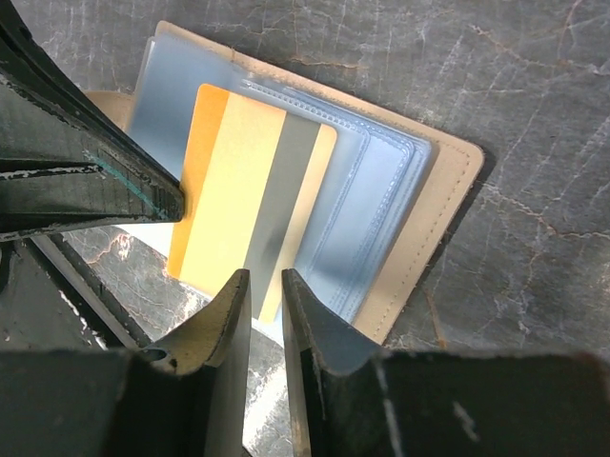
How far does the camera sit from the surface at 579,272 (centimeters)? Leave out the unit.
12.4

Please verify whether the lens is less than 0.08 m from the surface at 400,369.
yes

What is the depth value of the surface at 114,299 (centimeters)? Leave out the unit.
24.5

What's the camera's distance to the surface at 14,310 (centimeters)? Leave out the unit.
30.4

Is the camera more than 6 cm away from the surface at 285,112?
yes

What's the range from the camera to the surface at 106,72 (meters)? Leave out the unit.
0.227

